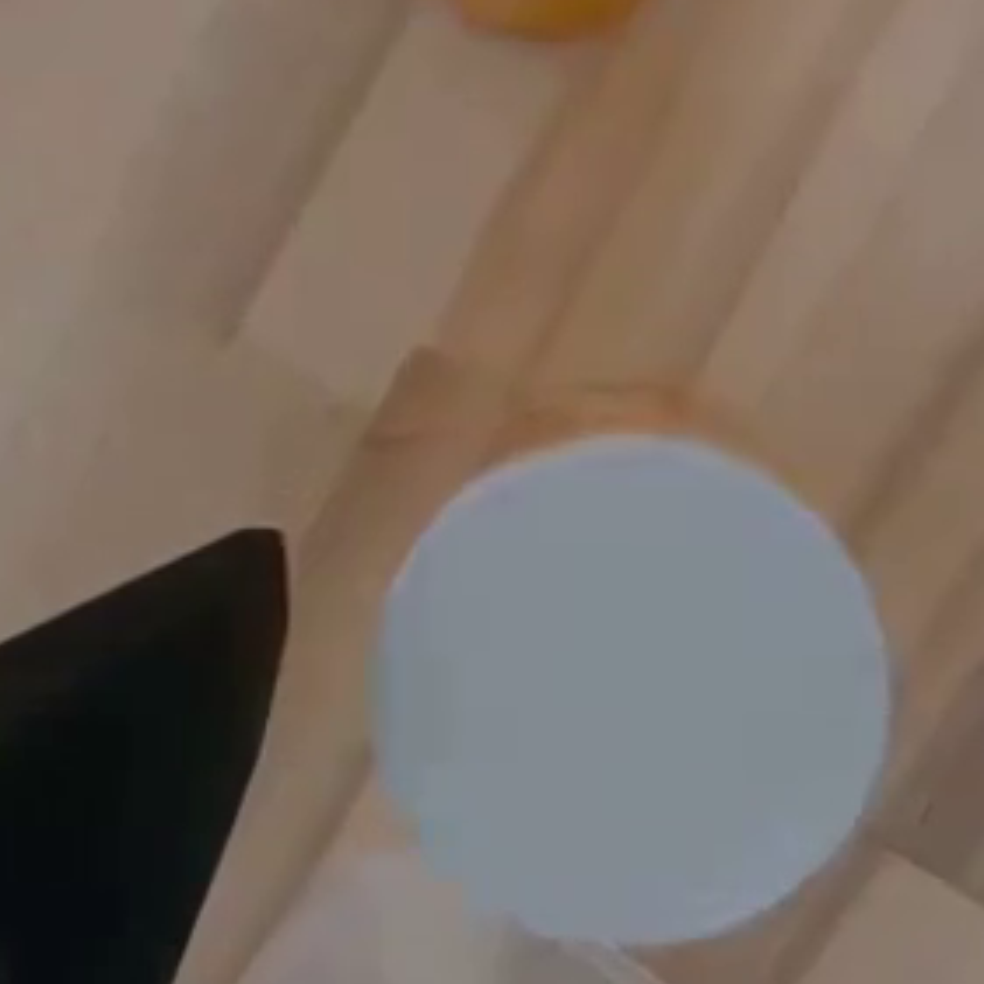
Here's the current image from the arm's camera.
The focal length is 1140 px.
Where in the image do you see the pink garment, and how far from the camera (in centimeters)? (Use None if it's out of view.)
None

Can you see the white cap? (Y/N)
Y.

